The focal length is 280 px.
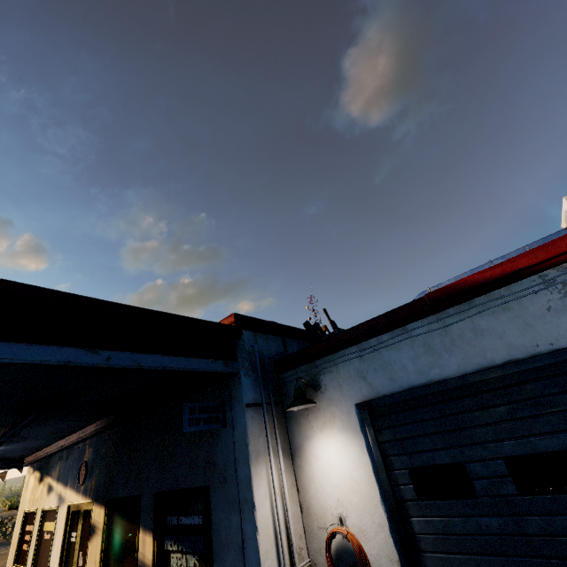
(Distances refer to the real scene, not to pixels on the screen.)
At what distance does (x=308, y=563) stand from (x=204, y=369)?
10.1ft

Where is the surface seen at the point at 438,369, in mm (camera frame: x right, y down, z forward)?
(1958, 1088, 3570)

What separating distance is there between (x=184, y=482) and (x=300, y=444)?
2161 millimetres

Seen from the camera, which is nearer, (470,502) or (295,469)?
(470,502)

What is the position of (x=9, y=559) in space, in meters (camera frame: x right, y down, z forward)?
(-9.84, 9.90, 10.17)

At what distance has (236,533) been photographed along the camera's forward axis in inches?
153

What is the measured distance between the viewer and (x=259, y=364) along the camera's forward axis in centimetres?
488

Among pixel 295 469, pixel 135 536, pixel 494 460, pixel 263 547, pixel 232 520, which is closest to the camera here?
pixel 494 460

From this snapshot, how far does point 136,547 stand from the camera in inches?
207

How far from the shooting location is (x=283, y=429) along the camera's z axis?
15.8 feet

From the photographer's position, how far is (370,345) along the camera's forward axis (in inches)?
167

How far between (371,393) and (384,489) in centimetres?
118

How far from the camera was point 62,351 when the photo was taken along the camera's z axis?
3018 millimetres

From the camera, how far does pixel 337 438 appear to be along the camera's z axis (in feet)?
13.8

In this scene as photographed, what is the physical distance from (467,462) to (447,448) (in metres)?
0.22

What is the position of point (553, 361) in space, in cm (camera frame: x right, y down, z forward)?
(285, 83, 299)

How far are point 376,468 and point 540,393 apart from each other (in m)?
2.15

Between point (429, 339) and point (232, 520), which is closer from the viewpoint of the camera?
point (429, 339)

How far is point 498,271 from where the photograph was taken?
3.35 metres

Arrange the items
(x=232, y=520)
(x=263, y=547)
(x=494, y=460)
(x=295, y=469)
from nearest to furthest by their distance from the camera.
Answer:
(x=494, y=460) → (x=263, y=547) → (x=232, y=520) → (x=295, y=469)

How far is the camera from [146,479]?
5.68 metres

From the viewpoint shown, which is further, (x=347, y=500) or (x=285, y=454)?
(x=285, y=454)

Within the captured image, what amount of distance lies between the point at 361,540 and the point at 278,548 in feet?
3.59
